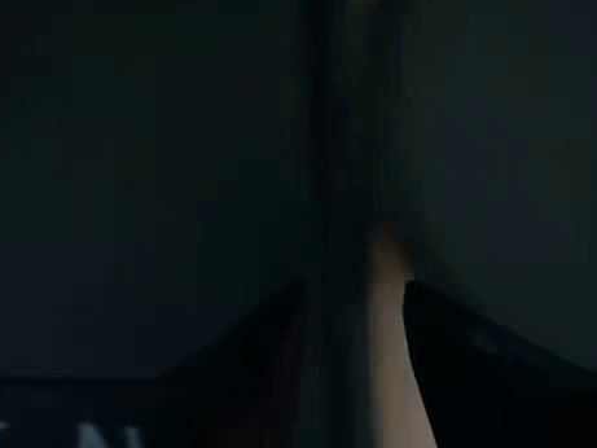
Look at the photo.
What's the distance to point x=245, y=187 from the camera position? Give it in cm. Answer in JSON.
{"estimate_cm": 15.8}
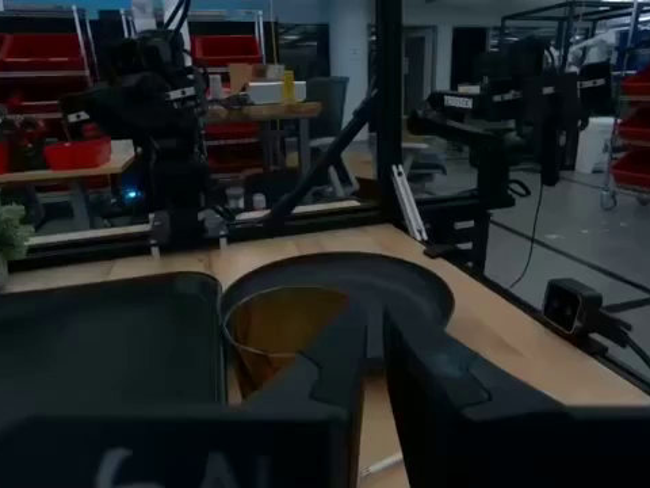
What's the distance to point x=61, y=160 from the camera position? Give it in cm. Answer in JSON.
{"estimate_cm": 204.2}
